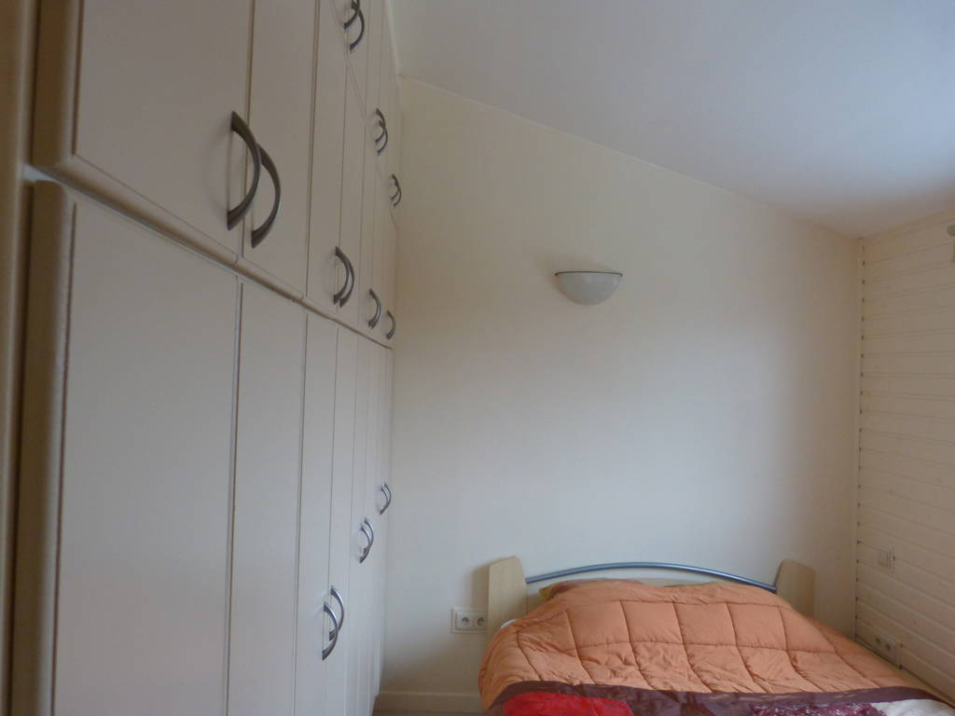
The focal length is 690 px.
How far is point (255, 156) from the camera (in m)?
0.732
